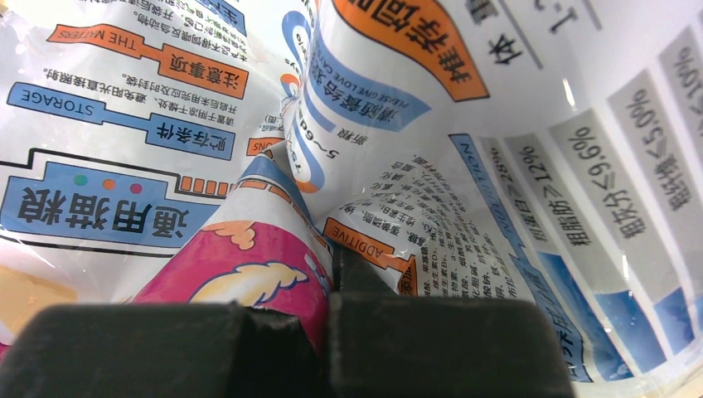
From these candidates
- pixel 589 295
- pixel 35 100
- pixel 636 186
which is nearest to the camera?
pixel 636 186

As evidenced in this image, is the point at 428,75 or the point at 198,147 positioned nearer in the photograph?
the point at 428,75

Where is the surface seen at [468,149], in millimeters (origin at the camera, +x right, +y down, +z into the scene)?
(30, -12, 89)

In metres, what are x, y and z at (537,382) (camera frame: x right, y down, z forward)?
(0.016, 0.016, 0.030)

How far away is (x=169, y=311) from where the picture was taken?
1.34 inches

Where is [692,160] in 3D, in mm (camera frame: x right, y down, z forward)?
(58, -6, 59)

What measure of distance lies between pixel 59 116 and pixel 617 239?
21.2cm

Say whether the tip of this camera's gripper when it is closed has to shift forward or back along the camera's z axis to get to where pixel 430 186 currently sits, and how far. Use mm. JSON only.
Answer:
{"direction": "back", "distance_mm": 23}

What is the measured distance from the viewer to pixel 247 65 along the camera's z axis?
0.647 feet

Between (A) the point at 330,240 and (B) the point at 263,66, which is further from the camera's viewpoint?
(B) the point at 263,66

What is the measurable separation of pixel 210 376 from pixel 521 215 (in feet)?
0.247

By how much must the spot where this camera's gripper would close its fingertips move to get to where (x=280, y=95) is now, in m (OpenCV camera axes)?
(-0.033, -0.076, 0.055)

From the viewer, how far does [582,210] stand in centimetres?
6.7

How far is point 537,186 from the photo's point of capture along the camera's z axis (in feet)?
0.231

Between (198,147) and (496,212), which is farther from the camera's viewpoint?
(198,147)

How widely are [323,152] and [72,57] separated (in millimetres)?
141

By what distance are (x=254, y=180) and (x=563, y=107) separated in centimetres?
9.5

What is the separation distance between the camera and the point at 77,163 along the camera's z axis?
165 mm

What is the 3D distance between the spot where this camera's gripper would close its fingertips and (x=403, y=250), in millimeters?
30

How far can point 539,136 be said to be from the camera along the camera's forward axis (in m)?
0.061

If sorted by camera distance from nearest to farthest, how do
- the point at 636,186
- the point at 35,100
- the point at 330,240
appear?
the point at 636,186 → the point at 330,240 → the point at 35,100

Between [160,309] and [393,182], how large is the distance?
102mm

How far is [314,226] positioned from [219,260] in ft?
0.175

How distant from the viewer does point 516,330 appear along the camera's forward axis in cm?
3.2

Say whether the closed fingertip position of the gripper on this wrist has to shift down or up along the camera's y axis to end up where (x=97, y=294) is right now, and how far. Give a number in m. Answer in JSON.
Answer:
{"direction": "down", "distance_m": 0.029}

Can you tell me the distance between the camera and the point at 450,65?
0.225 ft

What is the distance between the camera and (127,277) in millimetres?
176
